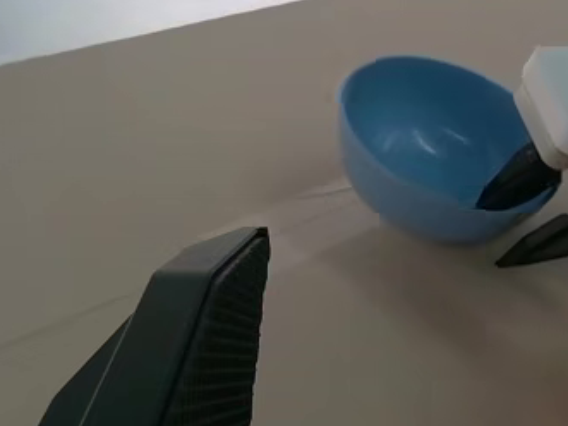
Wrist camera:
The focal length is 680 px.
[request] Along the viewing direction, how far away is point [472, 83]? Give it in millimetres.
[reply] 404 millimetres
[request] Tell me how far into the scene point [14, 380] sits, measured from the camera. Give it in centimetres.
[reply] 32 centimetres
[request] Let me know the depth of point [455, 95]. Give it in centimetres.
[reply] 41 centimetres
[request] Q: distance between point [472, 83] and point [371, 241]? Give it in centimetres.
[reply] 12 centimetres
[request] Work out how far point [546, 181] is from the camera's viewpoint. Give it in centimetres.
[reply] 32 centimetres
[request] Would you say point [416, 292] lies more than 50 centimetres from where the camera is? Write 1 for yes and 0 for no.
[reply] 0
